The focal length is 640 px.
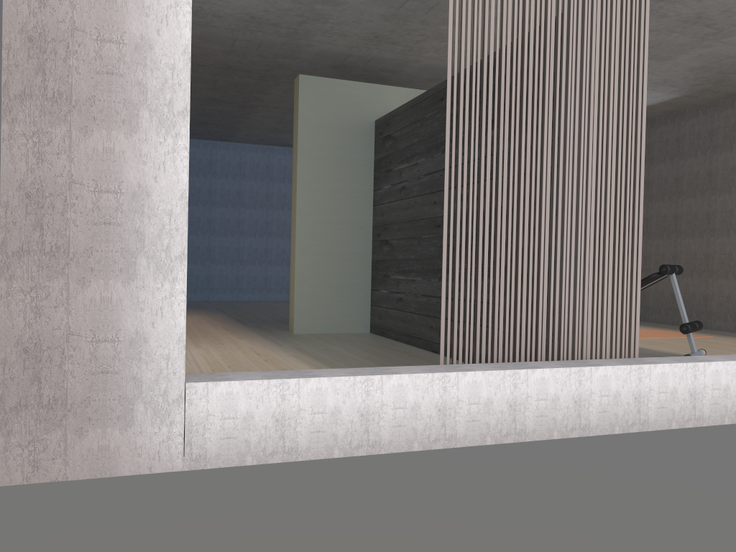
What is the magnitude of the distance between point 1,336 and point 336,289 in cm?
439

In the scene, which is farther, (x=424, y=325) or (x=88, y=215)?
(x=424, y=325)

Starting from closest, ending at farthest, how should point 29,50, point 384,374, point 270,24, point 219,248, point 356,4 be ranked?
point 29,50 → point 384,374 → point 356,4 → point 270,24 → point 219,248

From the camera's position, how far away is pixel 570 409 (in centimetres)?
280

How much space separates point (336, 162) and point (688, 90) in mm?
4200

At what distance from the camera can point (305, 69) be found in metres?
6.83

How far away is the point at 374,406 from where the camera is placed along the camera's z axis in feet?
8.15

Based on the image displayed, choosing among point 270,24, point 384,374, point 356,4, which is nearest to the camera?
point 384,374

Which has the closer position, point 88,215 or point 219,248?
point 88,215

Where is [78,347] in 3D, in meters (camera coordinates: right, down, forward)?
(-0.96, 0.24, 2.11)

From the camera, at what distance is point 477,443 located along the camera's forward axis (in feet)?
8.69

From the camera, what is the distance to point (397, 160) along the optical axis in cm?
586

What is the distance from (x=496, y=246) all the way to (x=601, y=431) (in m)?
0.95

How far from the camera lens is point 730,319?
7.44m

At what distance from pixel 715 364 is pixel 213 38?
4989 millimetres

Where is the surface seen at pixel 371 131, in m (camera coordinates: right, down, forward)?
(0.04, -1.46, 6.43)

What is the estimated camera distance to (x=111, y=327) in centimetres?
214

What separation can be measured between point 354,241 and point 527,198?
3.56 meters

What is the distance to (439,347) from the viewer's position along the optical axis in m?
5.00

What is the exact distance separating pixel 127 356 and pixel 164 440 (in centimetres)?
32

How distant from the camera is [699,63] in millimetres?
6333

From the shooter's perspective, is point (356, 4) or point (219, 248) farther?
point (219, 248)

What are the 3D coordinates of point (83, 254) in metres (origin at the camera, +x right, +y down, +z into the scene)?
(-0.94, -0.07, 2.11)
